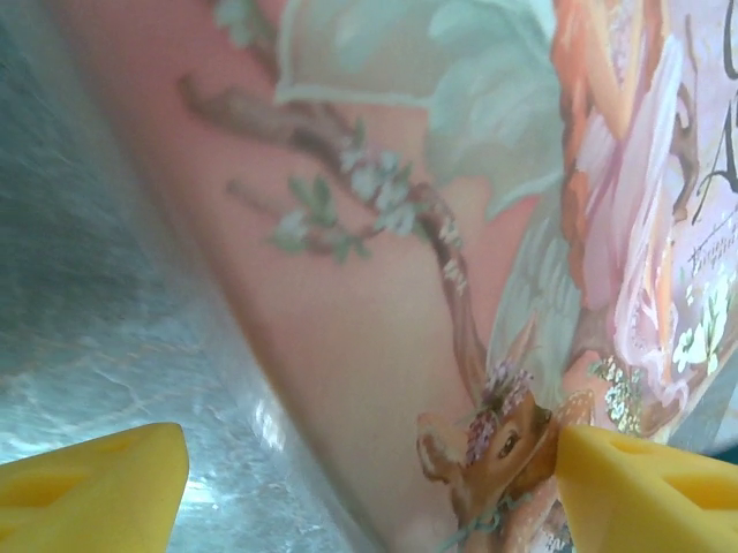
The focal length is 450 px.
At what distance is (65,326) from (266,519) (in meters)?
0.097

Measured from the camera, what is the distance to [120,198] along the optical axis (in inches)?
4.37

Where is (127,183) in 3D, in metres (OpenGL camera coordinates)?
(-0.058, 0.023, -0.111)

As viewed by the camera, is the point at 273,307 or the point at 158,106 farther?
the point at 273,307

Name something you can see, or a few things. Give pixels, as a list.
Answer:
- pink tin (381, 311)

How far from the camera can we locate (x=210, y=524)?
0.480 feet

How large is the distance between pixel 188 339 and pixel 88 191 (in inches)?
1.84

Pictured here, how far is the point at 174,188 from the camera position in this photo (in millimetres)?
118

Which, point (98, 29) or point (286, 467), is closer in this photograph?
point (98, 29)

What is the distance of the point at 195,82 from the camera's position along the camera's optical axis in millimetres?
115

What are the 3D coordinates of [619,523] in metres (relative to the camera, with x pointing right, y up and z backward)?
(0.041, -0.039, -0.072)

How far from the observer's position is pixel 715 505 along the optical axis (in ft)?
0.229

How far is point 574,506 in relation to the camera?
0.090 m

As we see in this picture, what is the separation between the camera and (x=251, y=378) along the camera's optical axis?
14.4 centimetres

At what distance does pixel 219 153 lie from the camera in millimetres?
123

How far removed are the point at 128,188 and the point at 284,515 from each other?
0.124 meters

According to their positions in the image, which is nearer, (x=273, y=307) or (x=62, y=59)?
(x=62, y=59)
